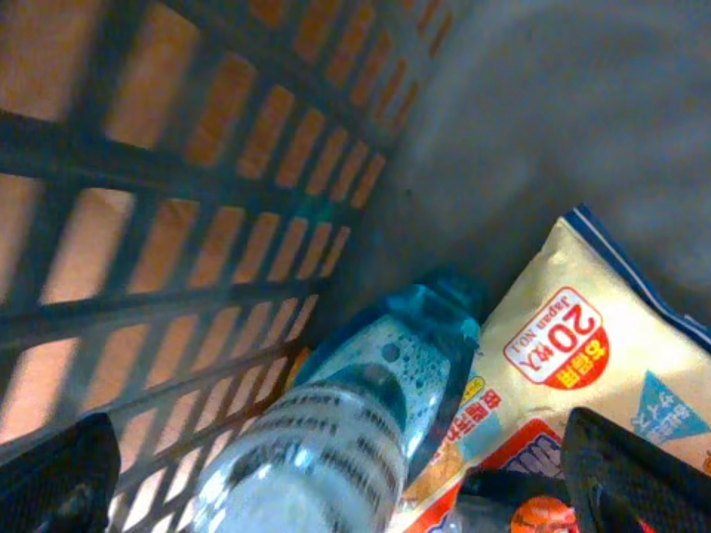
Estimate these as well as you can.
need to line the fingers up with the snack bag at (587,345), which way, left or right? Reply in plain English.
To grasp the snack bag at (587,345), the jaws have to slide right.

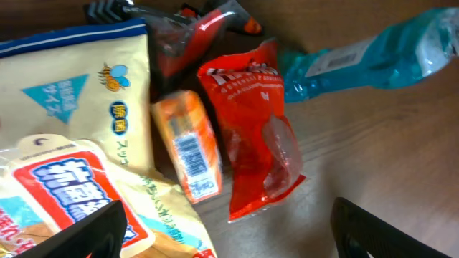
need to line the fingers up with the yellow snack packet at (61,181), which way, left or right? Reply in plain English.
To grasp the yellow snack packet at (61,181), the jaws have to slide left.

